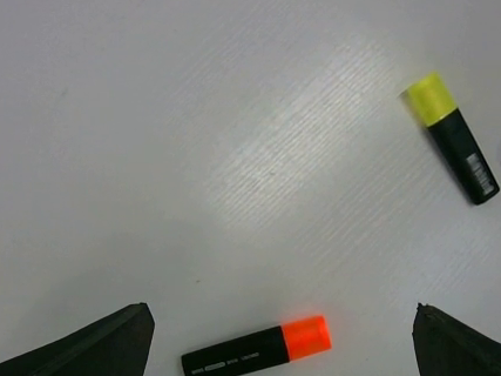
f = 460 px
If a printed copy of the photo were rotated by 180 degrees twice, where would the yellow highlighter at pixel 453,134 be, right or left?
right
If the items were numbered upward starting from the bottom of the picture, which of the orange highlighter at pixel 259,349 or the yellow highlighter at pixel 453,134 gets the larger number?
the yellow highlighter
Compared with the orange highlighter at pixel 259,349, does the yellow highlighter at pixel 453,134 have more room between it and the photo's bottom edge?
yes
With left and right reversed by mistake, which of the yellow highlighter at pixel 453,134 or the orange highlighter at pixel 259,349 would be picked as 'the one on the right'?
the orange highlighter
